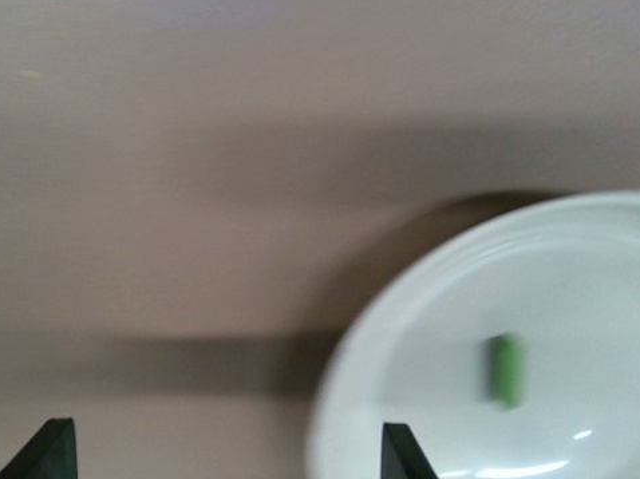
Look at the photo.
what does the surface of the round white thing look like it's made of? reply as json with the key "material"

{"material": "glossy ceramic or plastic"}

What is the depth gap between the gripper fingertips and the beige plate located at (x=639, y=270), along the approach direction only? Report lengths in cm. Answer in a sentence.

Depth-wise, along the approach, the beige plate located at (x=639, y=270) lies in front of the fingers by 3.9 centimeters.

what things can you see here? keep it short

a white dish, a small green object, a plain surface and dark gripper tips

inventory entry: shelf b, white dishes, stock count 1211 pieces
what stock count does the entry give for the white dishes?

the entry gives a stock count of 1211 pieces.

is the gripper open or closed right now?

it's open

